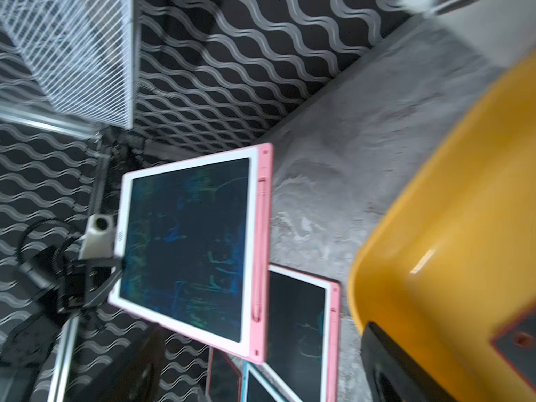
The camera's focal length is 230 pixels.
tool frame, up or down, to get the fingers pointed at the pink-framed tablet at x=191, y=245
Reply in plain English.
It's down.

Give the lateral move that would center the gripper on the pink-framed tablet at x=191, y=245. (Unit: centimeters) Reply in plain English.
For the pink-framed tablet at x=191, y=245: 9.1 centimetres left.

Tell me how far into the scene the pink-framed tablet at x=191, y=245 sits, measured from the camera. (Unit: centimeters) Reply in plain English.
28.4 centimetres from the camera.

